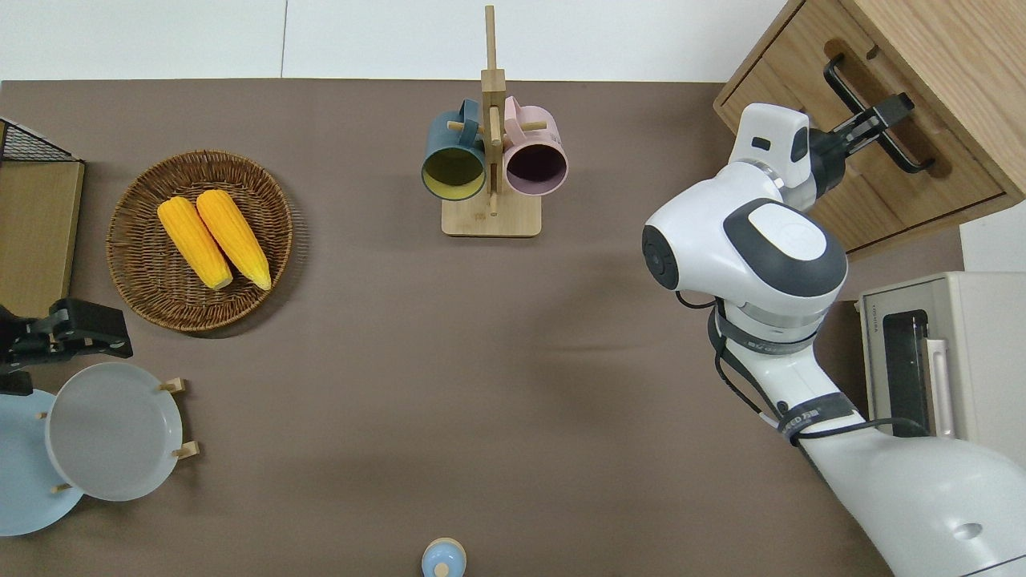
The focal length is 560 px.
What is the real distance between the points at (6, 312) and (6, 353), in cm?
3.1
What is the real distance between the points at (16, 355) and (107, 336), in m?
0.058
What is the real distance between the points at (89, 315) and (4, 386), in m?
0.122
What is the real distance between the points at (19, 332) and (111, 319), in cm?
6.7
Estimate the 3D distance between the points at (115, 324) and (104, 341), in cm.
1.9
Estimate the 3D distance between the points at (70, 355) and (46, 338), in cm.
2.8
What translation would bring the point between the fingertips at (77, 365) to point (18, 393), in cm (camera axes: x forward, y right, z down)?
-2.2, -3.5, 2.1
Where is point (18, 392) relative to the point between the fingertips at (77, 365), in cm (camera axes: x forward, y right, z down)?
-2.2, -3.5, 2.0
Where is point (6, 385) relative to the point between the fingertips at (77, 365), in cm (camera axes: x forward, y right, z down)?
-3.2, -3.7, 1.3
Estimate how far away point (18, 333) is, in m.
0.412
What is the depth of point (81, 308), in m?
0.441
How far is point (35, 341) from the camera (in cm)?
42.6
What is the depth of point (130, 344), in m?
0.513
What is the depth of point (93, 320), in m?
0.449
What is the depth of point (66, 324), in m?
0.425
